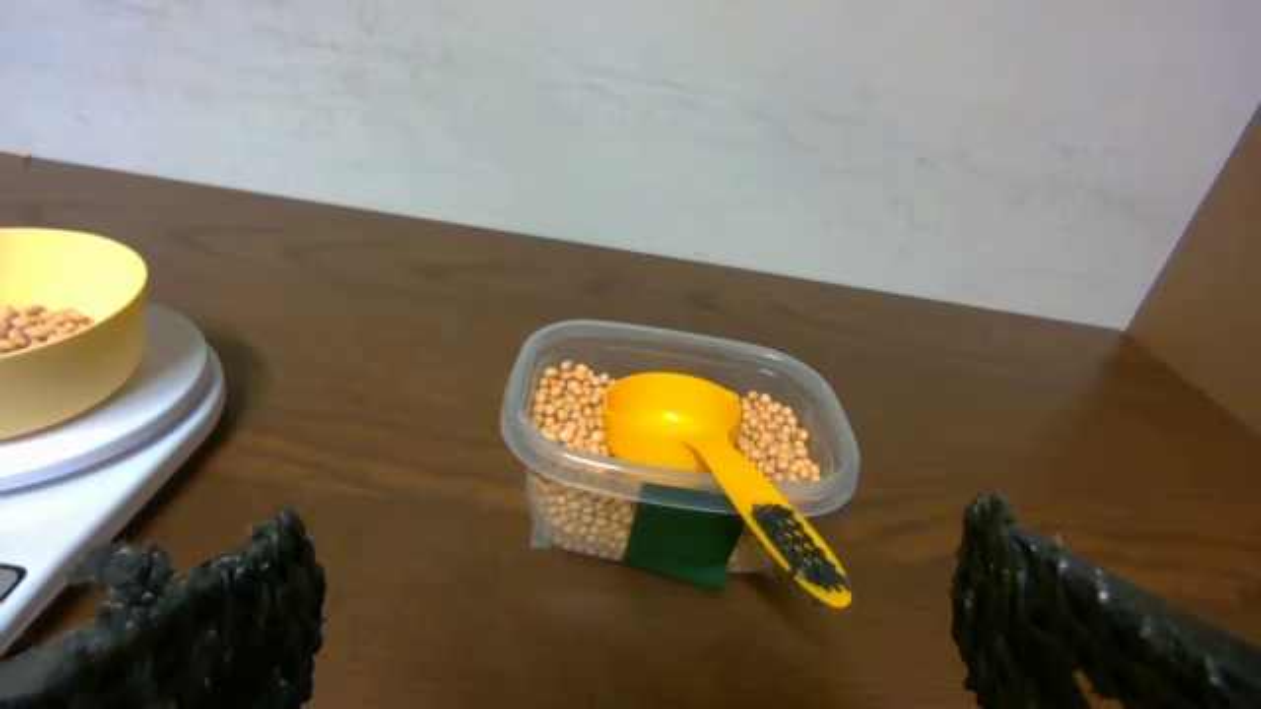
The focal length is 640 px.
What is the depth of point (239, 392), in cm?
36.7
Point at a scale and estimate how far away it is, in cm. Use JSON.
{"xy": [85, 469], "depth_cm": 26.9}
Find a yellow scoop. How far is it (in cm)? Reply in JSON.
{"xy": [672, 414], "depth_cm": 30.6}
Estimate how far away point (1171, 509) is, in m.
0.421
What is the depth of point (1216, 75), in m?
0.555
